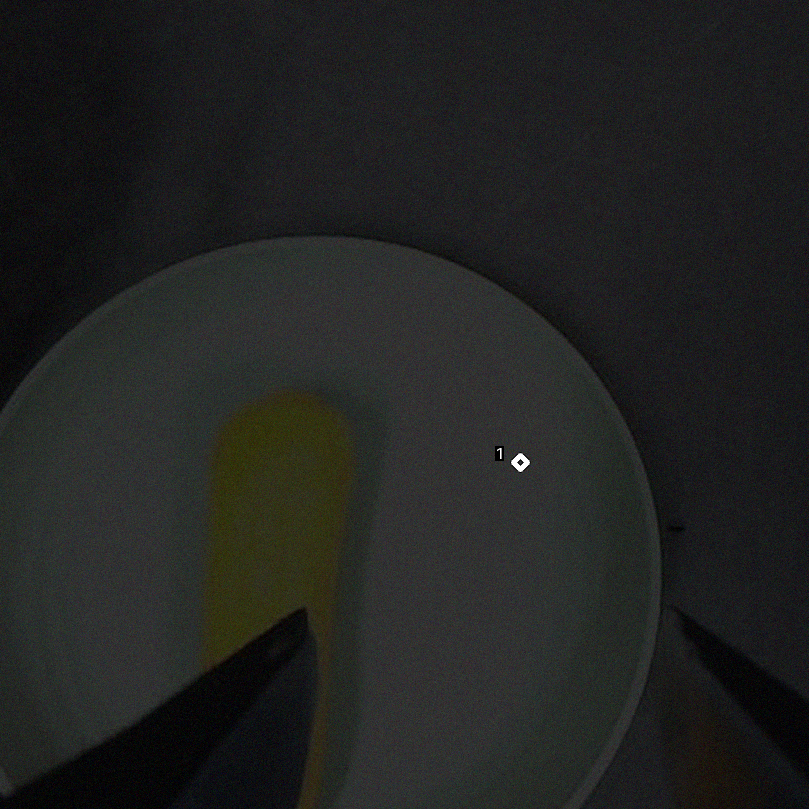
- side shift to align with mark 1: right 1 cm
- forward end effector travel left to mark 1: 18 cm
